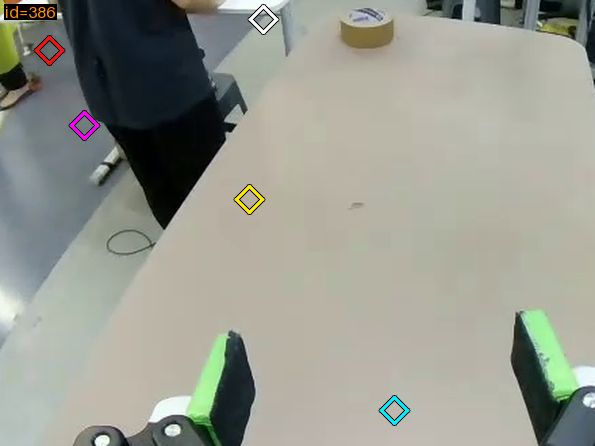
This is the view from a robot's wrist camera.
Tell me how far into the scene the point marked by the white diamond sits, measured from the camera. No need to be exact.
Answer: about 10 ft
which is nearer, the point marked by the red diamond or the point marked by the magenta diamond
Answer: the point marked by the magenta diamond
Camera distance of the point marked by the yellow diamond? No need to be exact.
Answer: about 2 ft
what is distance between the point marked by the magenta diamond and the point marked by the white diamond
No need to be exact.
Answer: about 4 ft
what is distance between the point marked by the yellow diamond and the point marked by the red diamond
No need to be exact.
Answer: about 11 ft
